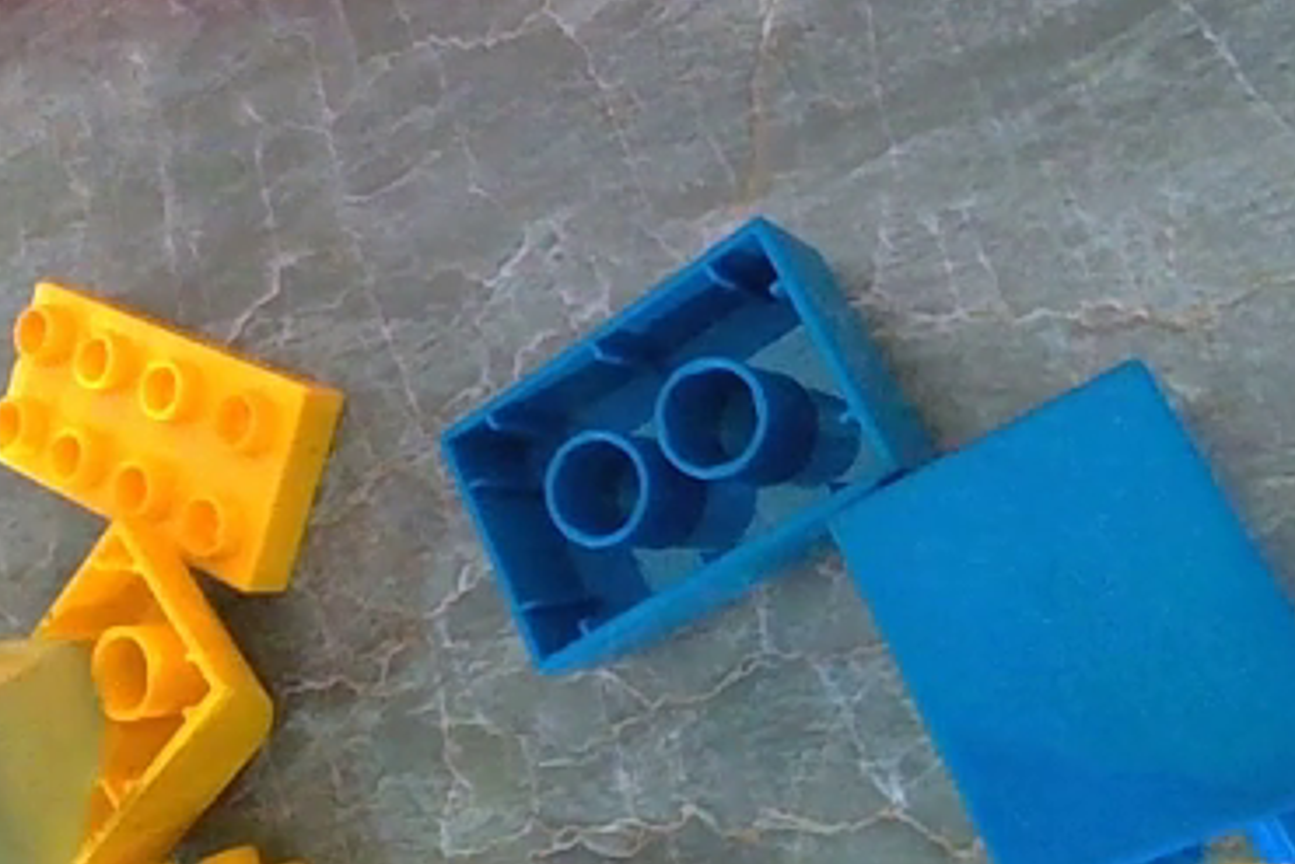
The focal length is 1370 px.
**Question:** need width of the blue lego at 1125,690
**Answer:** ~3.1 cm

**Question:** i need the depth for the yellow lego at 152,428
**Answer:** ~21.3 cm

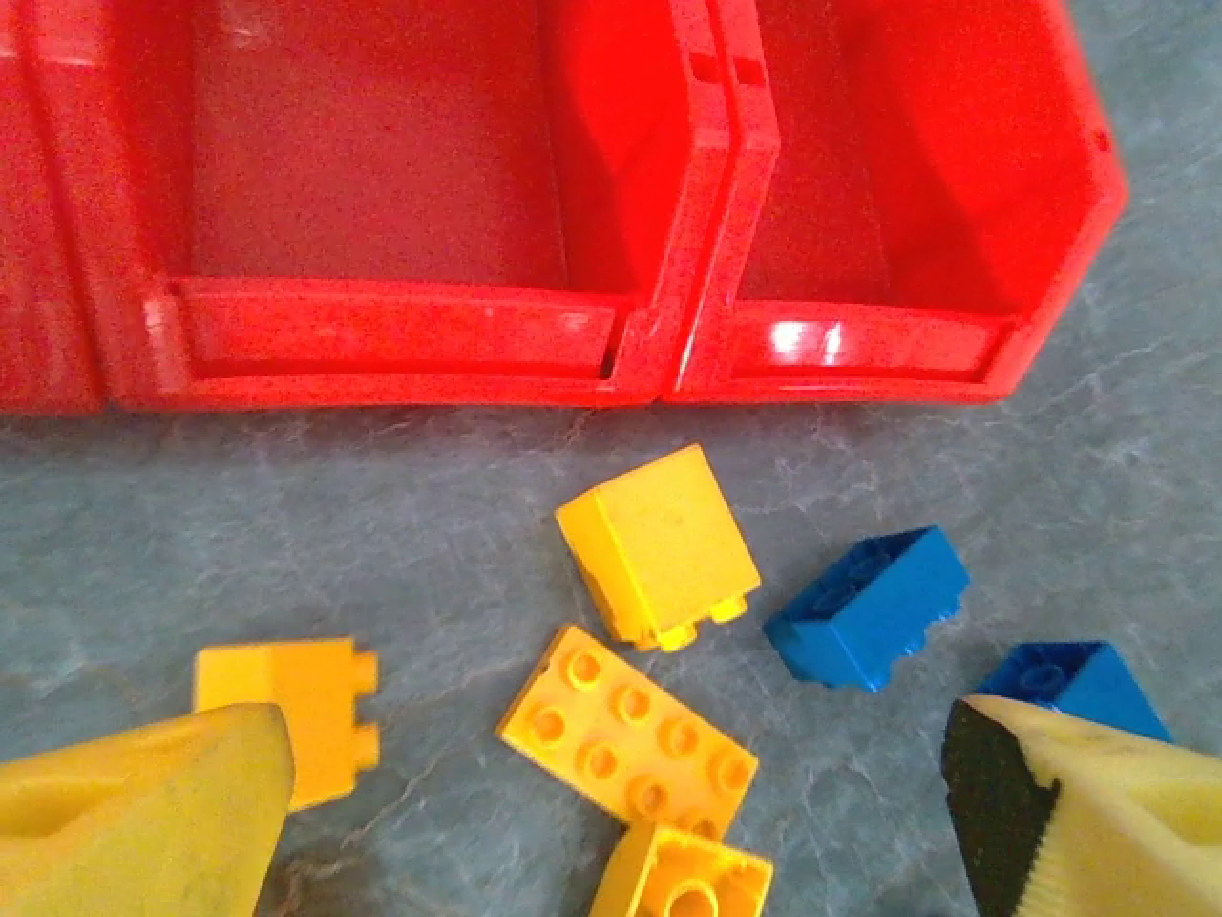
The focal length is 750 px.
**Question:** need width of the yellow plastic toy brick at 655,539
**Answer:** ~4.1 cm

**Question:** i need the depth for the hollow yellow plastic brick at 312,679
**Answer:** ~15.3 cm

